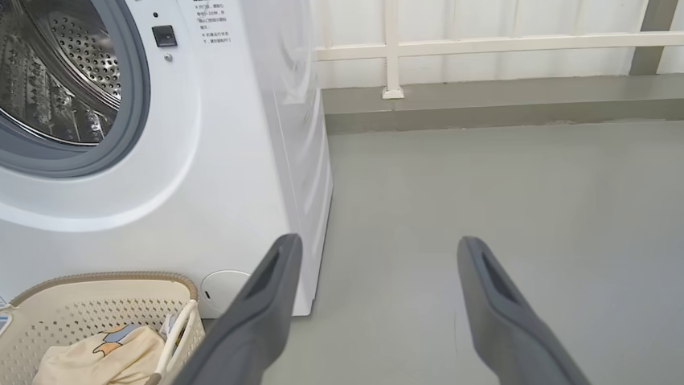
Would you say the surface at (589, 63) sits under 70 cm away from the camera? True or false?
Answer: False
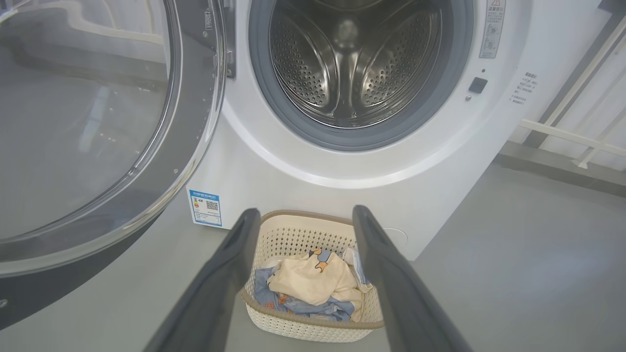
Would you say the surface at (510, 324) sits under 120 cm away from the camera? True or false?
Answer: True
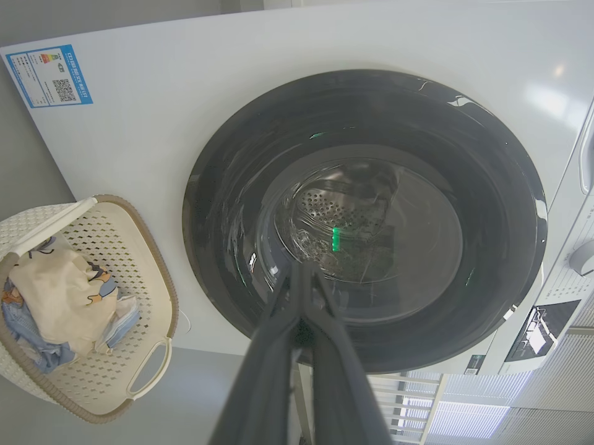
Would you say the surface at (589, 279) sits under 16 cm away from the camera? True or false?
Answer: False
